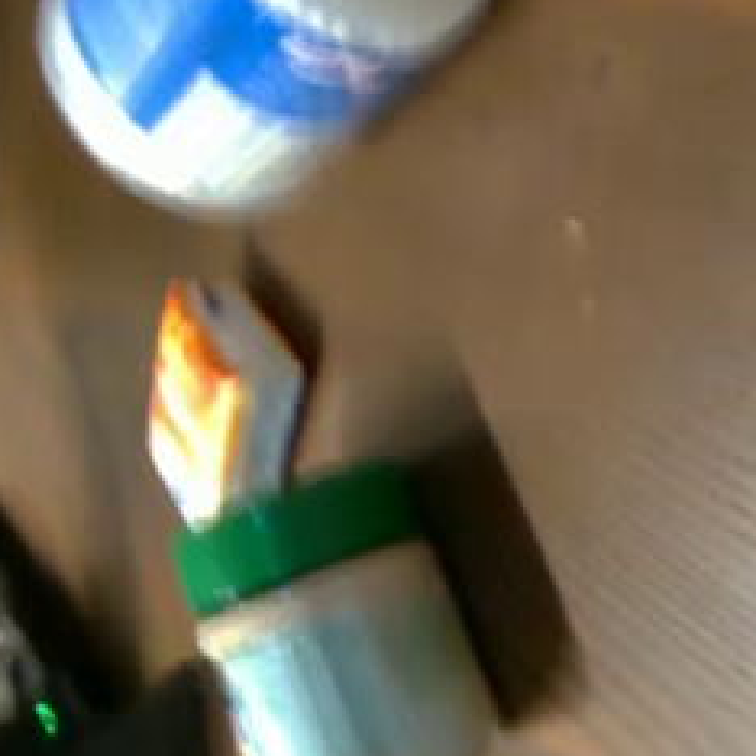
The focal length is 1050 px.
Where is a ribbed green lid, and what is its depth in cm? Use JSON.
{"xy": [344, 512], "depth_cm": 26.3}
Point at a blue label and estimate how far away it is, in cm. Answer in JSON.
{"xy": [169, 24], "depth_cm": 22.0}
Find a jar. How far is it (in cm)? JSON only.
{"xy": [315, 586], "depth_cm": 25.6}
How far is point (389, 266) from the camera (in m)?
0.293
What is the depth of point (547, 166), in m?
0.240
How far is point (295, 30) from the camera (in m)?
0.213
